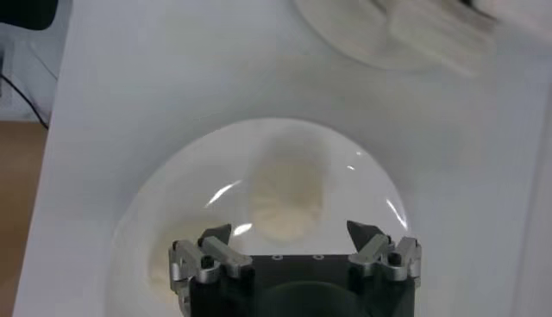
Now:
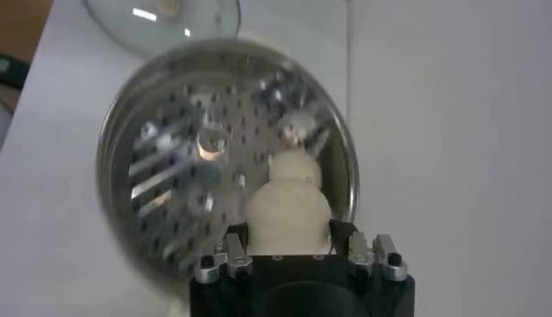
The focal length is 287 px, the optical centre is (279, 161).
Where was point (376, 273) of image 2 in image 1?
on the gripper
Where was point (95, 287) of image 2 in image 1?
[239, 51]
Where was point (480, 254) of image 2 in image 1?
out of view
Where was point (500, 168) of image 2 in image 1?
out of view
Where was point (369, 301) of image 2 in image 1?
on the gripper
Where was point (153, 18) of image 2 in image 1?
out of view
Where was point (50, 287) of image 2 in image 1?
[187, 37]
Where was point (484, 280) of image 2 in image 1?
out of view
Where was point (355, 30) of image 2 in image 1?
out of view
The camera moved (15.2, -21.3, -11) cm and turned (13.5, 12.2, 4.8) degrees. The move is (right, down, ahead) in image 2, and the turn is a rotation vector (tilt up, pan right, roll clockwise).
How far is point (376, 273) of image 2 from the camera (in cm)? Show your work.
Same point in image 1: it moves with the camera, so can't triangulate
Depth by eye ≈ 15.7 cm
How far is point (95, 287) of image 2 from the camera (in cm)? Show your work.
Same point in image 1: (239, 51)
Lens distortion: small
Without the rotation = (239, 51) rotated by (-13.5, -12.2, -4.8) degrees = (172, 126)
Shift in y = 126 - 287 = -161 px
Pixels from centre = 126 - 161 = -35 px
Depth = (focal length · move down - pixels from centre · move ahead) / shift = (287 · (-21.3) - (-35) · (-11)) / (-161) = (-6113.1 - 385) / (-161) = -6498.1 / (-161) = 40.4 cm
